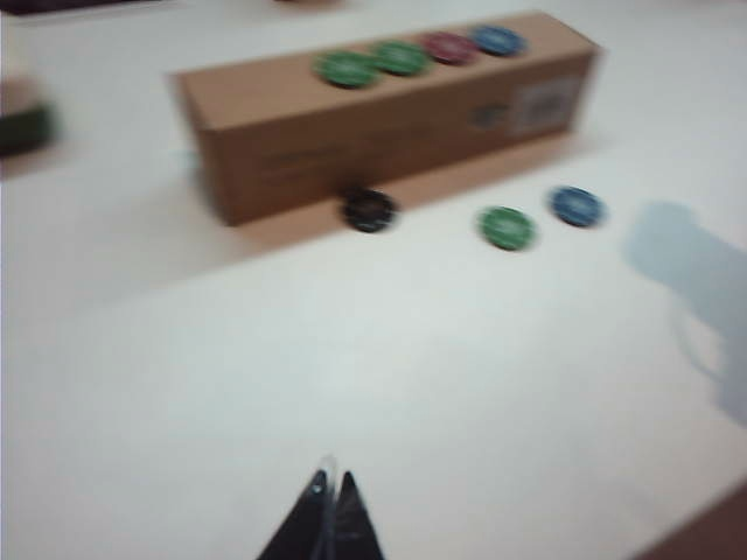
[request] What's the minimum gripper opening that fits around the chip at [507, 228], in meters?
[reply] Somewhere near 0.037 m.
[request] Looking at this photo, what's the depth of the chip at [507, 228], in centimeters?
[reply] 34.9 cm.
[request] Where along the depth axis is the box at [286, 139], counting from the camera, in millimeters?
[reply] Around 302 mm.
